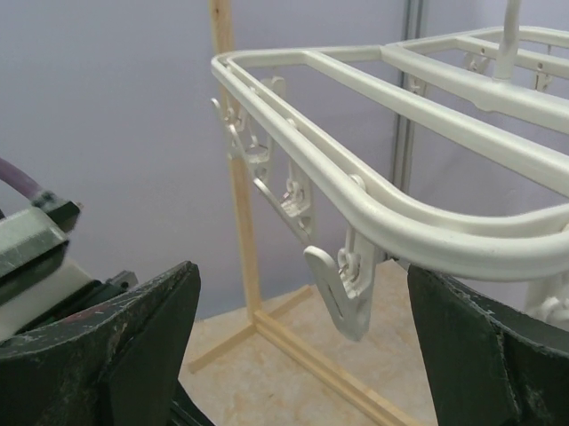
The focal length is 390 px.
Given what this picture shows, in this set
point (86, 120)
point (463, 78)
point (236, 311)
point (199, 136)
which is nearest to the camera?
point (463, 78)

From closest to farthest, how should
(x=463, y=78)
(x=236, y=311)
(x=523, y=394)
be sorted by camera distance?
(x=523, y=394) < (x=463, y=78) < (x=236, y=311)

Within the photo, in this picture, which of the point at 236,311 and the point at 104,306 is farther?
the point at 236,311

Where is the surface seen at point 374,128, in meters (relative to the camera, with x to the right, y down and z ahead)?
(0.184, -0.173, 0.772)

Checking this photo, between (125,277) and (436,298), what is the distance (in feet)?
0.647

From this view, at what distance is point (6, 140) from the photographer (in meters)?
0.552

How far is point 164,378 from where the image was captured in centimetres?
11.6

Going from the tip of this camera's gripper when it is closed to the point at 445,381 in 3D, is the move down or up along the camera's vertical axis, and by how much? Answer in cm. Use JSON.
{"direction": "down", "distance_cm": 2.7}

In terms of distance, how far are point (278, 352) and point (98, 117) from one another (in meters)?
0.463

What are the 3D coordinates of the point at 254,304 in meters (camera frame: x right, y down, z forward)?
(-0.050, 0.159, 0.671)

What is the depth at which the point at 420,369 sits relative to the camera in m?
0.599

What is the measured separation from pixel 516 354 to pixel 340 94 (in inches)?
27.17

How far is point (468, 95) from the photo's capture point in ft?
0.932

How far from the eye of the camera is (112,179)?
0.625m

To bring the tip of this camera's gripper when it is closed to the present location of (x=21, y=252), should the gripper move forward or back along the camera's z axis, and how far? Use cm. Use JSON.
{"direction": "forward", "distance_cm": 3.1}

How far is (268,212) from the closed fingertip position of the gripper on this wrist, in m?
0.615

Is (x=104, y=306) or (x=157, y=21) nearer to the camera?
(x=104, y=306)

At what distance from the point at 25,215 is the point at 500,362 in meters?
0.205

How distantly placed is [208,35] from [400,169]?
464 mm

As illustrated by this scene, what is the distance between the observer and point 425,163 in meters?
0.776

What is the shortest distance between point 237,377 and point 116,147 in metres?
0.403

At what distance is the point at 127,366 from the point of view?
93 mm

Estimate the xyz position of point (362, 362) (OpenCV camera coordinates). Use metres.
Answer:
(0.128, 0.245, 0.618)

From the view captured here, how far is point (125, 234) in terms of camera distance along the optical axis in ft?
2.199

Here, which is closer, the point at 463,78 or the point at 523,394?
the point at 523,394

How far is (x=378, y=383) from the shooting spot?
0.579 meters

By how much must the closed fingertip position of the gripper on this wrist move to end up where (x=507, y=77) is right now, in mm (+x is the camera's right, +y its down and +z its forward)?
(154, -120, 117)
